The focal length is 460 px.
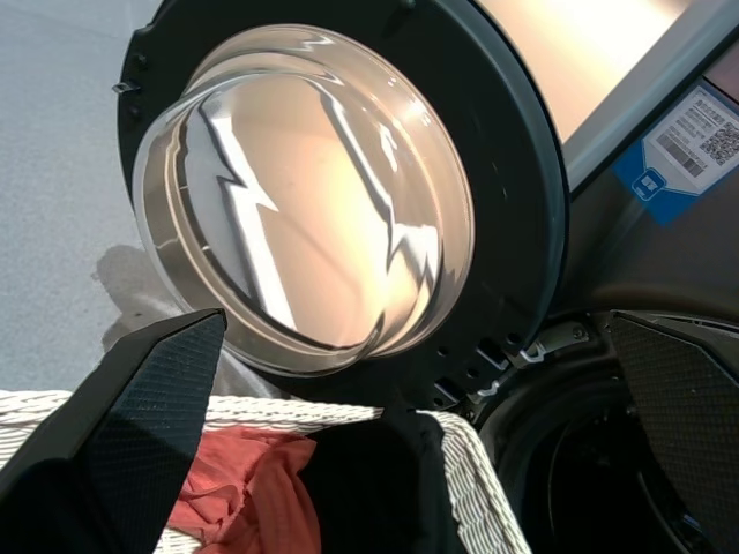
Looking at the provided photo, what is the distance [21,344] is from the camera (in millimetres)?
527

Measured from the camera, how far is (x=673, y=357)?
8.5 centimetres

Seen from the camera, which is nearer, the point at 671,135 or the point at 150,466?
the point at 150,466

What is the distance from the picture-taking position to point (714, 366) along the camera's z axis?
0.245ft

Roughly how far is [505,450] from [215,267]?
0.33 meters

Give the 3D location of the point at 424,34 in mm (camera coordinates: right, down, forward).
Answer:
(34, -149, 268)

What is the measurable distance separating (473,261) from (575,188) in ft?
0.34

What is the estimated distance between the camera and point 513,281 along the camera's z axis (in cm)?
32.4

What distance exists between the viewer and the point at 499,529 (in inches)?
15.16

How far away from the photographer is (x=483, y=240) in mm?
318

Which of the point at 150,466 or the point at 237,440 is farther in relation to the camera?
the point at 237,440

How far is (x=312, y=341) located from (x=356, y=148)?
20.3cm

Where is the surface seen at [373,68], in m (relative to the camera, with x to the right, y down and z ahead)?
(0.004, -0.135, 0.284)

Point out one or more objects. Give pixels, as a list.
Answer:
- round glass door (311,196)

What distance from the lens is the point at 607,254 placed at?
33.2 centimetres

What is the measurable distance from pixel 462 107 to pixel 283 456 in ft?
0.86

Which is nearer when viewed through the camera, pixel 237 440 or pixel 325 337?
pixel 237 440

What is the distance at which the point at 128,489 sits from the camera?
0.229 ft
